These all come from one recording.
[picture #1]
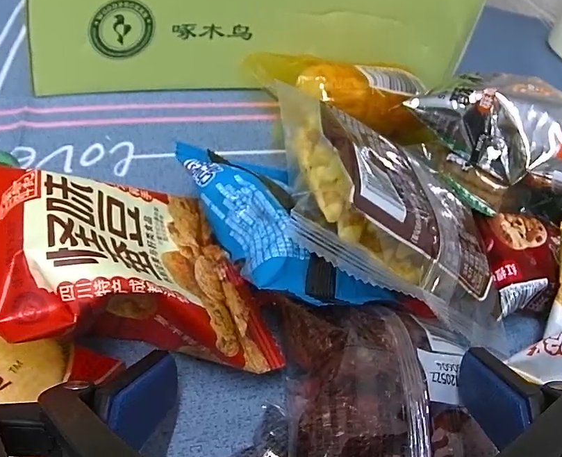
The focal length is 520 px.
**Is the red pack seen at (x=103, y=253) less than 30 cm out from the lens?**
yes

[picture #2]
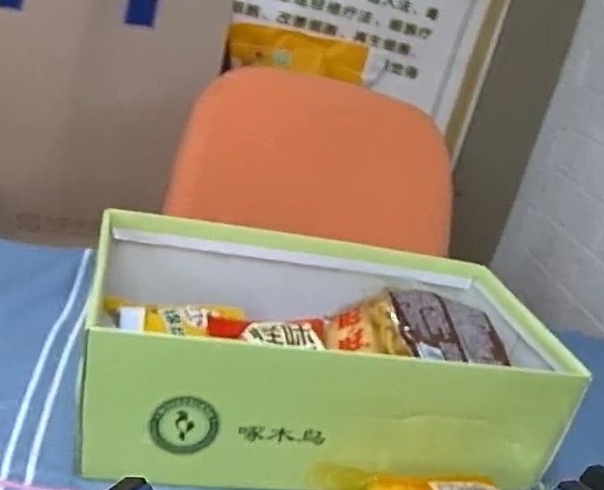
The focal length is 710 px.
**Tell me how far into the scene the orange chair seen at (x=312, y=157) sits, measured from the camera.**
85.7 cm

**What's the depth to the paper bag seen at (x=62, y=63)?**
86.1 cm

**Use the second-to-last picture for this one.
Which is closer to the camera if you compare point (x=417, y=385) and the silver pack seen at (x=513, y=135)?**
point (x=417, y=385)

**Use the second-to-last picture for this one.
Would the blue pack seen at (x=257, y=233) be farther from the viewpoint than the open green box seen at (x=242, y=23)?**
no

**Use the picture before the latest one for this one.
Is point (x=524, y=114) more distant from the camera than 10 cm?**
yes

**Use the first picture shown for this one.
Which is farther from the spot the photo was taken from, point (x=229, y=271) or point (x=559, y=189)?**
point (x=559, y=189)

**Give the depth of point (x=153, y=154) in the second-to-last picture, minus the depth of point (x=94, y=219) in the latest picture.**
-68.3 cm

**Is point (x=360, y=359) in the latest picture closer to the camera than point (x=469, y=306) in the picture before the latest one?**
no

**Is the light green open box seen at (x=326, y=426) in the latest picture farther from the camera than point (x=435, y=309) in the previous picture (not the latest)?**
yes

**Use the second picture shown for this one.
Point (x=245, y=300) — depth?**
48.6 cm

